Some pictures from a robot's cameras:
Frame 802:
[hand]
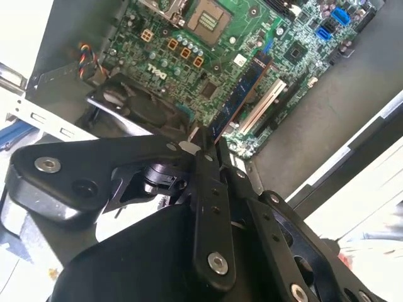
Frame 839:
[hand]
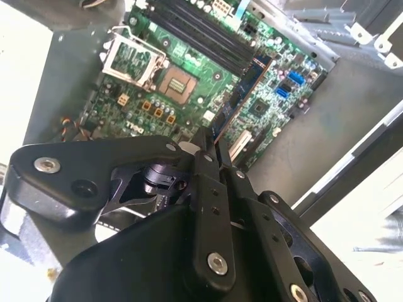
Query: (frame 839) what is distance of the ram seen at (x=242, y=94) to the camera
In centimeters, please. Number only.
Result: 14.3
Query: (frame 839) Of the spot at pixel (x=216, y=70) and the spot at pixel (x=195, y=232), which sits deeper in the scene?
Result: spot at pixel (x=216, y=70)
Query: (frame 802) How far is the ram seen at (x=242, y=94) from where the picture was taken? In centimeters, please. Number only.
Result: 14.3
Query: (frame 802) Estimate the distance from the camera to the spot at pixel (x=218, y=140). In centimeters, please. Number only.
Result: 15.2
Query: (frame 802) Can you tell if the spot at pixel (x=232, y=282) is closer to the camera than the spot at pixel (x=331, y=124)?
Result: yes
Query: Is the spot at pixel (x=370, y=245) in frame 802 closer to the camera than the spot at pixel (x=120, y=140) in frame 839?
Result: no
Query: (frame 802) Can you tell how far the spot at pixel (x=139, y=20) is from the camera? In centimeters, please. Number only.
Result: 29.0
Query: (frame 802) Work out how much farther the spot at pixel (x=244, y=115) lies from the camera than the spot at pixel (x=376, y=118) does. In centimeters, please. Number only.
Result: 15.6
